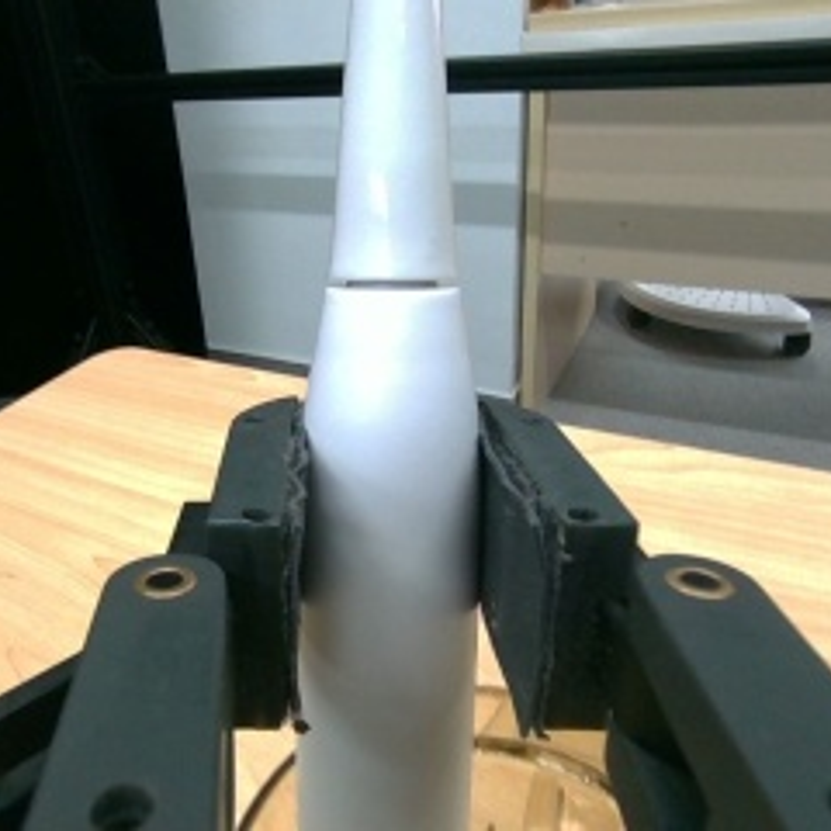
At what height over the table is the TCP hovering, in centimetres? 14.6
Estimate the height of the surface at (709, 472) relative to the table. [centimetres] 0.0
